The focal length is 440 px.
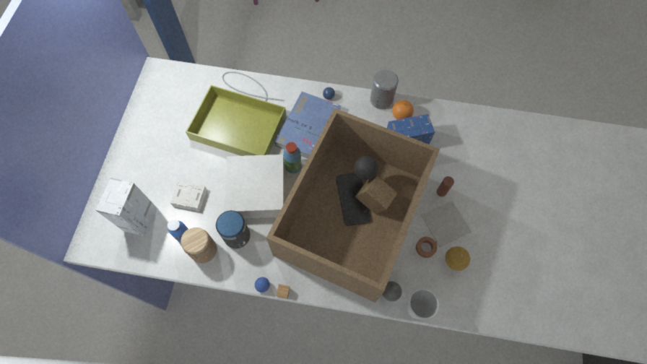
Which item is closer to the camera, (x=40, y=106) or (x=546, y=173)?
(x=40, y=106)

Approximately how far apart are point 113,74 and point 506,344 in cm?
187.8

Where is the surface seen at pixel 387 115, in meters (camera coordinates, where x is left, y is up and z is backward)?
(-0.200, 0.209, -1.391)

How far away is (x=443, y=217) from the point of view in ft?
4.108

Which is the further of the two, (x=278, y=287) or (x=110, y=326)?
(x=110, y=326)

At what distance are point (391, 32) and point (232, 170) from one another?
1.804 meters

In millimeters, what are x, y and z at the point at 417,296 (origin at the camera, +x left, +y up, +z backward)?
(-241, -292, -1133)

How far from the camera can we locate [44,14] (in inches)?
38.87

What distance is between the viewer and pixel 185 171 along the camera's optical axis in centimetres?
130.6

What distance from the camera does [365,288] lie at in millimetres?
1065

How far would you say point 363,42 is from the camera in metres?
2.637

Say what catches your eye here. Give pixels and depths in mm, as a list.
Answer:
- cylinder (445, 186): 1219 mm
- book (305, 123): 1343 mm
- phone (349, 201): 1261 mm
- box (126, 206): 1094 mm

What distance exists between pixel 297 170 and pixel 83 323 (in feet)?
4.526

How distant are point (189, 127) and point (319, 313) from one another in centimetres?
109.0

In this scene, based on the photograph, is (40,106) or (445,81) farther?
(445,81)

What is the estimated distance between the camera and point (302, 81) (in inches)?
56.70

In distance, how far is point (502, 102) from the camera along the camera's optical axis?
97.41 inches

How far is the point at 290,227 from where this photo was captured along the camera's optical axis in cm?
122.0
